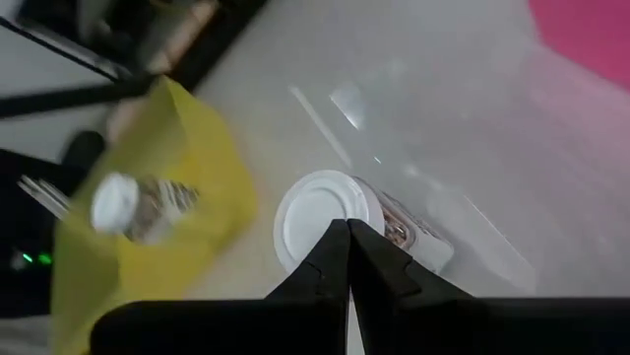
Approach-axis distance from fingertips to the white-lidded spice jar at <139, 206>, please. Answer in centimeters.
About 12.5 centimeters.

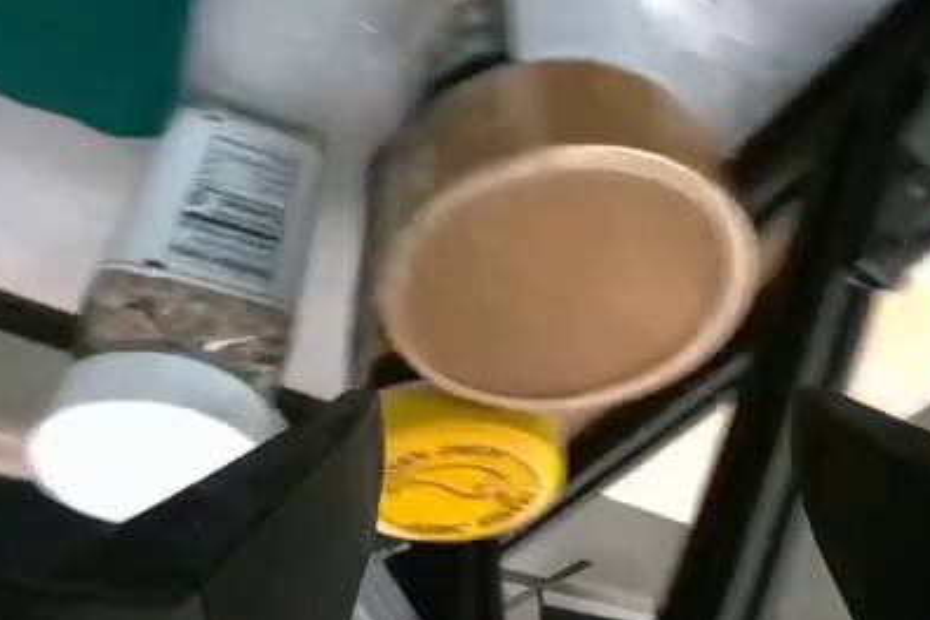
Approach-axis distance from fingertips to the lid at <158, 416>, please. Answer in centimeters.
About 3.4 centimeters.

